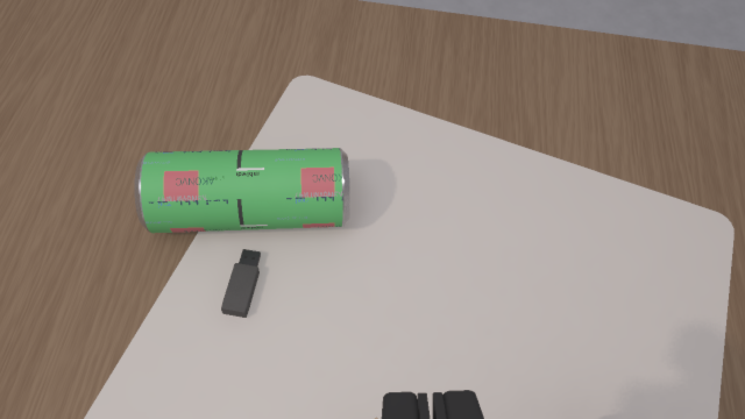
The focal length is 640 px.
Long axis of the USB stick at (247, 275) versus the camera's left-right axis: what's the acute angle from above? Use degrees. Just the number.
81

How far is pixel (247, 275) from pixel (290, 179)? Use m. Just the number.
0.068

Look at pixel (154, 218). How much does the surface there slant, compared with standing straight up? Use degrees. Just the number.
19

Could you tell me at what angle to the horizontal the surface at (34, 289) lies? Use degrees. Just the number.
0

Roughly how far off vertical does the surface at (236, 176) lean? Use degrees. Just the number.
76

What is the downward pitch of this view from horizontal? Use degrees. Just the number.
58

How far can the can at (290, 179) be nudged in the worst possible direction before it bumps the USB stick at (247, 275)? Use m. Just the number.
0.012

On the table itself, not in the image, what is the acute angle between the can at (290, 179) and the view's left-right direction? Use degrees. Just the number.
4

